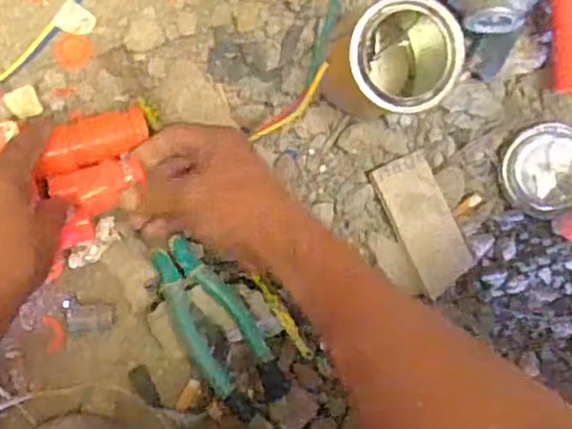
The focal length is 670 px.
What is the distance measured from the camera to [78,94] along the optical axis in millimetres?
545

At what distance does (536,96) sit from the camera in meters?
0.59

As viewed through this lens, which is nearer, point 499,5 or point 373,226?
point 499,5

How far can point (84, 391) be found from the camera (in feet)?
1.87

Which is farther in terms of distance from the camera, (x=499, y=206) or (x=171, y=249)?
(x=499, y=206)

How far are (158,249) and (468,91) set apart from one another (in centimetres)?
30.0

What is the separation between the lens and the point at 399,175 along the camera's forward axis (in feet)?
1.91

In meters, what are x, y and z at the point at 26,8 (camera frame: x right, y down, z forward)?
(-0.213, -0.169, 0.531)

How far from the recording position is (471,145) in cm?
60.3

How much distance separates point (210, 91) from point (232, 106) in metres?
0.02

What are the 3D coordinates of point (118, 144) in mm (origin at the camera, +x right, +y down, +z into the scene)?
(-129, -54, 506)

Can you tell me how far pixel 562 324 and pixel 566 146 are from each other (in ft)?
0.51

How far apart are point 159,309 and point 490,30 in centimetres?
34.6

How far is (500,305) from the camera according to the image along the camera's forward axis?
609mm

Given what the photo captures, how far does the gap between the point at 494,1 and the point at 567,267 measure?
241mm

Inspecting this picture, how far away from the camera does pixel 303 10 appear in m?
0.57

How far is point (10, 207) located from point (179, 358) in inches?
8.94

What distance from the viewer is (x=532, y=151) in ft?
1.94

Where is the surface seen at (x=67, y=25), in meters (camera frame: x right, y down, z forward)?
(-0.180, -0.156, 0.536)

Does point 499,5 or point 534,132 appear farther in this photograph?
point 534,132

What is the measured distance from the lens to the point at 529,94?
59.4cm
